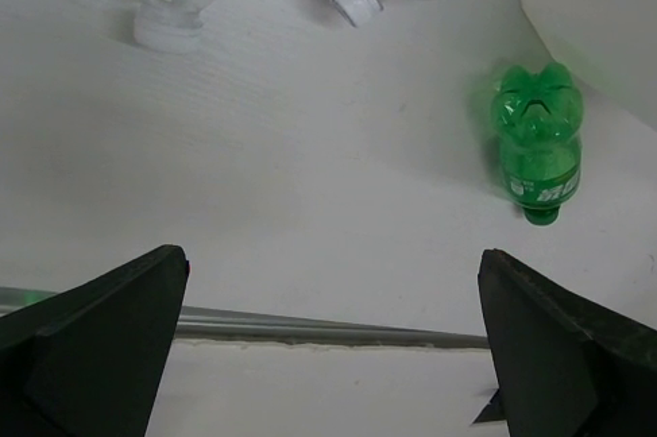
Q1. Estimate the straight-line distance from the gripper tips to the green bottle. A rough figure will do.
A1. That's about 26 cm.

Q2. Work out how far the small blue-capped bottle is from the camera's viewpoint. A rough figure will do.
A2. The camera can't see the small blue-capped bottle from here.

